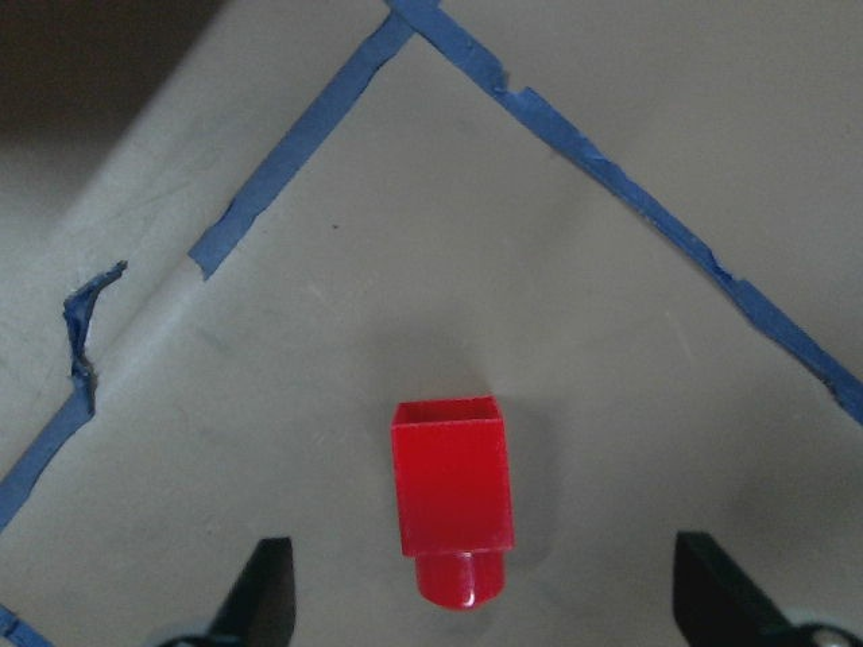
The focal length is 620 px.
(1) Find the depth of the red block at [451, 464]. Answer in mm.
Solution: Close to 168 mm.
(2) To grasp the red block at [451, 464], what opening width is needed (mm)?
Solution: 30 mm, roughly.
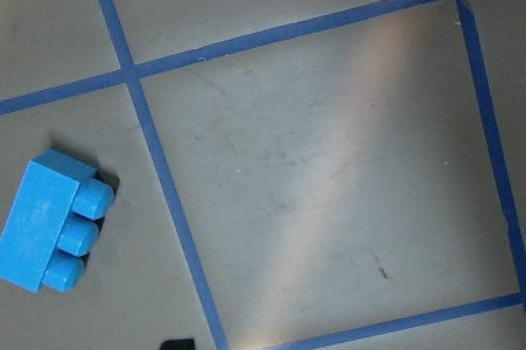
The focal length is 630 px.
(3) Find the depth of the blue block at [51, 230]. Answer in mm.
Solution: Close to 438 mm.
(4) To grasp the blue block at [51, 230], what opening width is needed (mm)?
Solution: 58 mm, roughly.
